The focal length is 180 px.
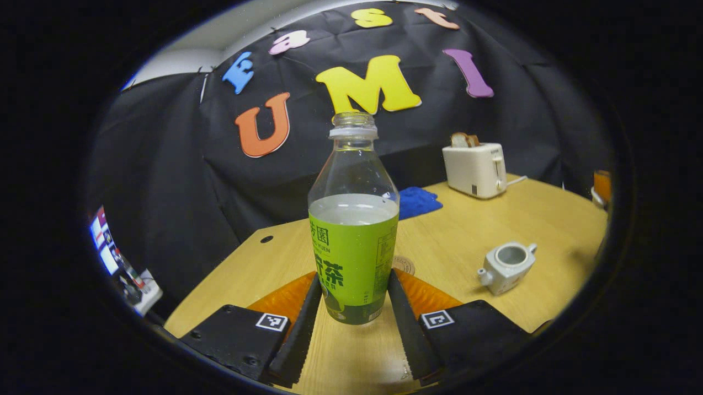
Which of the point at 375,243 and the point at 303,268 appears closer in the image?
the point at 375,243

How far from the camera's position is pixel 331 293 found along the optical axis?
0.356ft

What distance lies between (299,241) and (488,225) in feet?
1.568

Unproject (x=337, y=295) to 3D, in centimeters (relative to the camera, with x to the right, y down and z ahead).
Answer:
(-0.9, 7.8, 10.6)

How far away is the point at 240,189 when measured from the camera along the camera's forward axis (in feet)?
2.253

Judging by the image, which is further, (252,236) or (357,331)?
(252,236)

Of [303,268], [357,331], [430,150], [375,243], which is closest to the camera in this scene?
[375,243]

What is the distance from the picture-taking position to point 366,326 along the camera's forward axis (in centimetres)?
16.3

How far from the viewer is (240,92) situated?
59.6cm

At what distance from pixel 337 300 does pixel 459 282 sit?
18.3 centimetres

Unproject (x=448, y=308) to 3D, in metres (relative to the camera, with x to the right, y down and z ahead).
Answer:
(0.056, 0.072, 0.070)

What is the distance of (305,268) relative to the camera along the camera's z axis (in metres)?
0.331

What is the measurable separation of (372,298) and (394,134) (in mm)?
564

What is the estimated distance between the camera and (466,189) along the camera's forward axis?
17.26 inches

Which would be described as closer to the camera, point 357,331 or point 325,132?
point 357,331

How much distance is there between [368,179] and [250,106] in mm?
840

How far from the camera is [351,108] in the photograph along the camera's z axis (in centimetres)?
55.1

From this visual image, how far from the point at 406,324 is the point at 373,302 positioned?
4.6 cm

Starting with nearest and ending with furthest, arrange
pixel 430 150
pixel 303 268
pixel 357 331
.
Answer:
pixel 357 331 → pixel 303 268 → pixel 430 150

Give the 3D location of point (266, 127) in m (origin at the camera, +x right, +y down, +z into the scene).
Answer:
(-0.353, -0.334, 0.624)

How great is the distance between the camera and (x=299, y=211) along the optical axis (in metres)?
0.696

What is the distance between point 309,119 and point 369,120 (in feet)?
1.944

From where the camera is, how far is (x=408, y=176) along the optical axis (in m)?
0.595
